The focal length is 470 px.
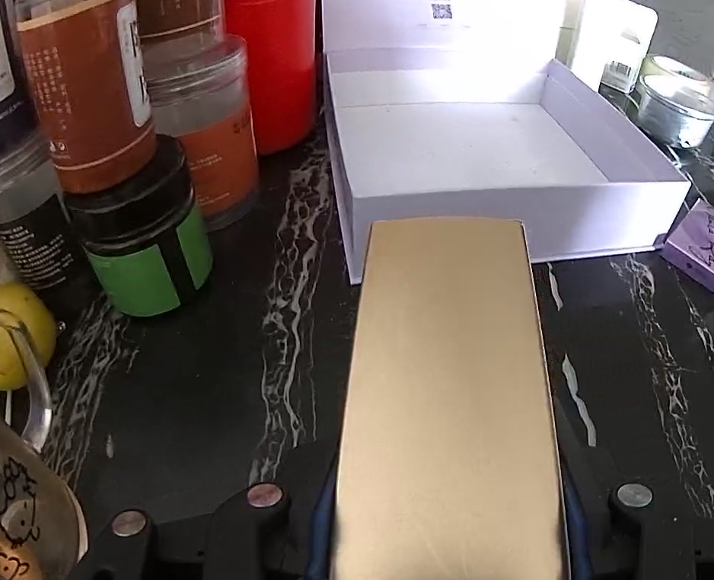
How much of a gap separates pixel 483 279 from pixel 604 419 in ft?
0.452

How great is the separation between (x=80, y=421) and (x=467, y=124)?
1.206 feet

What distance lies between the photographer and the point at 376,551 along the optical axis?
7.5 centimetres

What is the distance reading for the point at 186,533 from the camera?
0.075 m

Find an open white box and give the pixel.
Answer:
(508, 208)

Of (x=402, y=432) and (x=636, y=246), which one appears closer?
(x=402, y=432)

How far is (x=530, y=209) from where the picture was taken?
0.787 ft

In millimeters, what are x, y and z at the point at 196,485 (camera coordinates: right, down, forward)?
(-74, 84, 185)

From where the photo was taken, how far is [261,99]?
0.314 meters

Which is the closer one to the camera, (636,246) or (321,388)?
(321,388)

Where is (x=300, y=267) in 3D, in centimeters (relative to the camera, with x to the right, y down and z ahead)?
(-3.3, -1.3, 27.3)

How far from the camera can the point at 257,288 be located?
0.262 m

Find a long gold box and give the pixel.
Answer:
(451, 394)

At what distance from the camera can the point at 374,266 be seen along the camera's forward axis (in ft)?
0.398

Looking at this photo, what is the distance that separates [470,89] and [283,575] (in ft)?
1.407

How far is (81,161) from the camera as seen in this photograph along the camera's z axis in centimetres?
18.4

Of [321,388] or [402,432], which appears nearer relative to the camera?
[402,432]

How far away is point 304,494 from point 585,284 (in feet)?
0.767

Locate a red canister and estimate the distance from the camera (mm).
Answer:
(272, 52), 293 mm

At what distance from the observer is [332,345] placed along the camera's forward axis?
0.235 metres
